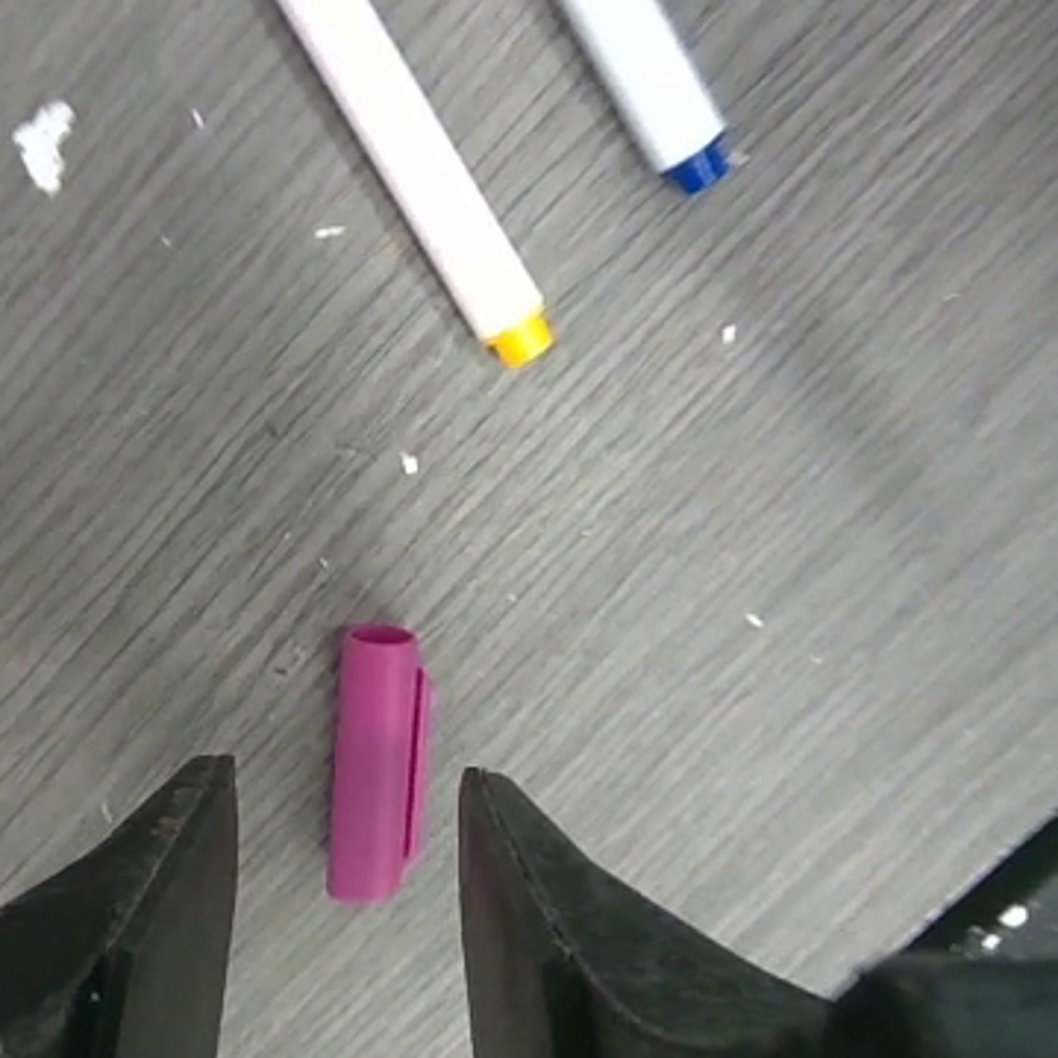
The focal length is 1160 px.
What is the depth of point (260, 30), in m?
0.144
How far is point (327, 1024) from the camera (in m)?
0.195
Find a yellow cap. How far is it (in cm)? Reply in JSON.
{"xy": [530, 339], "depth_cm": 15.4}
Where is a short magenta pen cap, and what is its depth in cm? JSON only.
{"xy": [380, 745], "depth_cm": 17.0}
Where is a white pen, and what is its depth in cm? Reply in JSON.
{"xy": [412, 136], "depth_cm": 14.4}
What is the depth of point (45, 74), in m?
0.142
